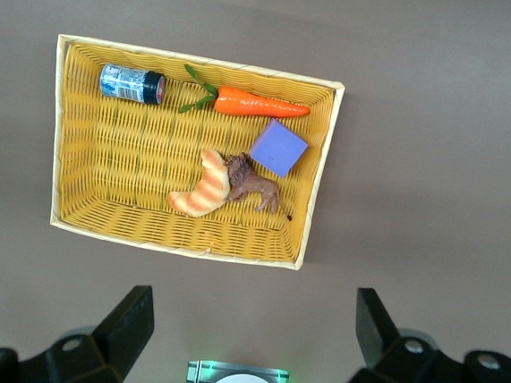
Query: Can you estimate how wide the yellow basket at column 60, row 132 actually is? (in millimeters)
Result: I'd say 384 mm.
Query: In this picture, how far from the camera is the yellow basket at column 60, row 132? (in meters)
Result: I'd say 0.488 m.
